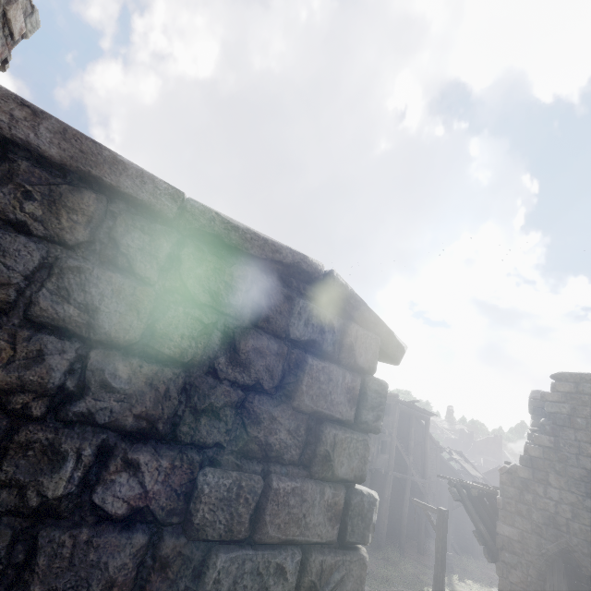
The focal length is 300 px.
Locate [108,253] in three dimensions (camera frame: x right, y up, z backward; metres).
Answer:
(-1.09, 0.25, -1.73)

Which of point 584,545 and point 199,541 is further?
point 584,545

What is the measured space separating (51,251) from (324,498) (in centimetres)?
239

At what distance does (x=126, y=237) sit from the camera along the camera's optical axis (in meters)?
1.79

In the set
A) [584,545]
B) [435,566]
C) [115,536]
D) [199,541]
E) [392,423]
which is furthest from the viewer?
[392,423]

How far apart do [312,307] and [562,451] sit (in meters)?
13.6

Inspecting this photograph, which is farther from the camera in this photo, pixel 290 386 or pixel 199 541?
pixel 290 386

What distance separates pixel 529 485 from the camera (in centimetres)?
1085

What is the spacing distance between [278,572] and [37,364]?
1917 millimetres

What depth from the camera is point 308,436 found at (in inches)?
88.7

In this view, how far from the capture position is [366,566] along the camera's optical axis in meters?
2.31

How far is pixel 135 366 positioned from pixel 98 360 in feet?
0.61

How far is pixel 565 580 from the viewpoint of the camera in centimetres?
1030

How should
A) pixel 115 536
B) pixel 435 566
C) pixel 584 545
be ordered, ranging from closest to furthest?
pixel 115 536 → pixel 584 545 → pixel 435 566

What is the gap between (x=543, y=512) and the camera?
1030cm

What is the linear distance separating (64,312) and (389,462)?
1050 inches

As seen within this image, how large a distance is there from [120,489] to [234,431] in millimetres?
662

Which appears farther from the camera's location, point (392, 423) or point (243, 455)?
point (392, 423)

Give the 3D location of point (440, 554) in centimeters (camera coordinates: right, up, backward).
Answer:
(530, -944, -1077)

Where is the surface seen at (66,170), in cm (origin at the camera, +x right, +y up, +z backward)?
(-130, 71, -168)

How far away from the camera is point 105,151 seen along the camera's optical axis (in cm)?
177

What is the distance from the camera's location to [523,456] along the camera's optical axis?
1124cm

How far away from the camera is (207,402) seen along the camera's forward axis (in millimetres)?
1891
